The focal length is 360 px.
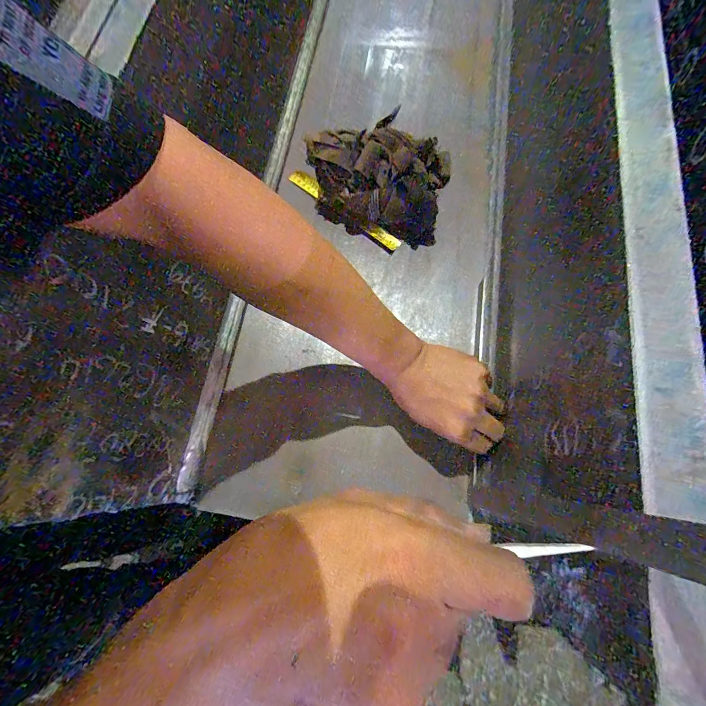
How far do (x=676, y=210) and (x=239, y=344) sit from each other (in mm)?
421

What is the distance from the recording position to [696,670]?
139 millimetres

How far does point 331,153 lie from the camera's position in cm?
44.5

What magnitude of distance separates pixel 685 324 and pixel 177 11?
0.616 metres

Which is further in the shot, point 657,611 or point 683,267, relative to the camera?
point 683,267

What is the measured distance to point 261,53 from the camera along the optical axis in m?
0.473

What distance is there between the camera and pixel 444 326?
454 millimetres

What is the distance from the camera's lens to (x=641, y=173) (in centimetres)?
20.8

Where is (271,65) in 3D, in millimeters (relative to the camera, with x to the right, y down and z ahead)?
(-110, -385, 484)

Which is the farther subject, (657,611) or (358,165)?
(358,165)

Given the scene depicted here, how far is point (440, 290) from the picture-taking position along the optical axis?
468 millimetres

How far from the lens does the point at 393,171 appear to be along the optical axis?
1.481 feet

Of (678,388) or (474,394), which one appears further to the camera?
(474,394)

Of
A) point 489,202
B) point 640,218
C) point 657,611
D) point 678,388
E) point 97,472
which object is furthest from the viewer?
point 489,202

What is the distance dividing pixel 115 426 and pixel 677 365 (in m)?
0.382

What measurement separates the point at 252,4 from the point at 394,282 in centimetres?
37.4

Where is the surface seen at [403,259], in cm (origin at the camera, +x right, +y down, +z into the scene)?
(6.7, -12.4, 48.0)

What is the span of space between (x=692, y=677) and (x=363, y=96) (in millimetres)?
690

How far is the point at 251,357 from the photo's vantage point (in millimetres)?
457

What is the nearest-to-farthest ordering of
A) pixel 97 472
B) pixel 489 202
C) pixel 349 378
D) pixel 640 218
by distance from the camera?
1. pixel 640 218
2. pixel 97 472
3. pixel 349 378
4. pixel 489 202

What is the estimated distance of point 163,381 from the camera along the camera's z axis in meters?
0.356

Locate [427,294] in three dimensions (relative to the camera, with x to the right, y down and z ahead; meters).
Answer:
(0.096, -0.076, 0.468)

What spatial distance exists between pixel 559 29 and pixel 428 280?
272 millimetres
